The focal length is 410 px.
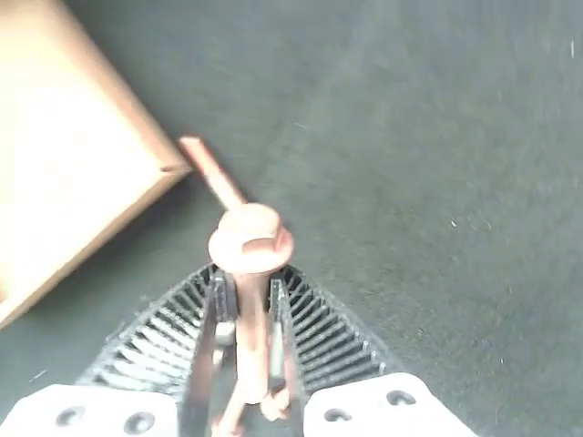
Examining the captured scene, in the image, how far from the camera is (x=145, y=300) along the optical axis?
0.912ft

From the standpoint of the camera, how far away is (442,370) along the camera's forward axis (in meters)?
0.244

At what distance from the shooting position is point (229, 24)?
25.2cm

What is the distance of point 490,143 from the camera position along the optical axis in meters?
0.230

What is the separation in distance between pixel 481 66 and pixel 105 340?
29.3 centimetres

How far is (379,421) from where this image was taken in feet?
0.247

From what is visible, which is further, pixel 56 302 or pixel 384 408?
pixel 56 302

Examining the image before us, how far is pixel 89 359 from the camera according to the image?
289mm

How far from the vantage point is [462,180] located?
23.5cm

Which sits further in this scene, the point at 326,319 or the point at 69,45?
the point at 69,45

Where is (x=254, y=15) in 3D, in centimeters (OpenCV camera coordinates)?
(-2.2, -12.0, 24.8)

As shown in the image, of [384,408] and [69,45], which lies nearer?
[384,408]

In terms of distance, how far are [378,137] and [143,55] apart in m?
0.158

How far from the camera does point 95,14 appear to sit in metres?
0.269

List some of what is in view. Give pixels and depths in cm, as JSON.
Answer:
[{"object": "copper bolt", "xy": [250, 244], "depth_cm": 11.6}, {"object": "box", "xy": [64, 164], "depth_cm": 28.1}]

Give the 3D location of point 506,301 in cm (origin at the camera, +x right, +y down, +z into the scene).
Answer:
(12.2, 4.9, 23.5)

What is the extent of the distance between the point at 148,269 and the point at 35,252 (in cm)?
8.6

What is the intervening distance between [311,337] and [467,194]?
0.172 meters
